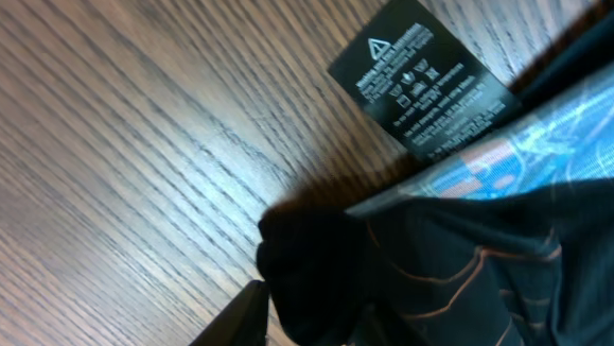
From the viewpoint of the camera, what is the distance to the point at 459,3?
9.0cm

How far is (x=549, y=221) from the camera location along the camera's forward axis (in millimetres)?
111

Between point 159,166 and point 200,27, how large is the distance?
0.165 feet

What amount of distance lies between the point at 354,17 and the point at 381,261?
0.264 ft

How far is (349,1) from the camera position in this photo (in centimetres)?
9.4

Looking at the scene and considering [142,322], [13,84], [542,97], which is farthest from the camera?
[142,322]

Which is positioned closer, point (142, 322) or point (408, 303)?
point (408, 303)

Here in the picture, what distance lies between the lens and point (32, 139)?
126 millimetres

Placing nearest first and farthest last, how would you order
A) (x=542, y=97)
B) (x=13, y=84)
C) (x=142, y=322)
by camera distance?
(x=542, y=97) → (x=13, y=84) → (x=142, y=322)

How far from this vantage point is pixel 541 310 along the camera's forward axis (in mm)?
121

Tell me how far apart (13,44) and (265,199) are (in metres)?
0.095

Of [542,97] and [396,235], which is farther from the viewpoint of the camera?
[396,235]

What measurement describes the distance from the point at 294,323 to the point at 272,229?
0.033 m

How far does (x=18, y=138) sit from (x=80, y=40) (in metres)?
0.048

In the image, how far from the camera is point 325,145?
0.366ft

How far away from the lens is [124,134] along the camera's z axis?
0.120 meters

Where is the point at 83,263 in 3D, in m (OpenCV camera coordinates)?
(-0.096, 0.039, 0.149)

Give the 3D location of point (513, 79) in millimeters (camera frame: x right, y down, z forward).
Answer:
(58, -27, 96)

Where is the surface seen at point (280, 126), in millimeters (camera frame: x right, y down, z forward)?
(-8, -15, 111)

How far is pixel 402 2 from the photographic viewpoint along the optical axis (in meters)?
0.092

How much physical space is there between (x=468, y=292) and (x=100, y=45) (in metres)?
0.147

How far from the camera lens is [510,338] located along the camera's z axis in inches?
4.94
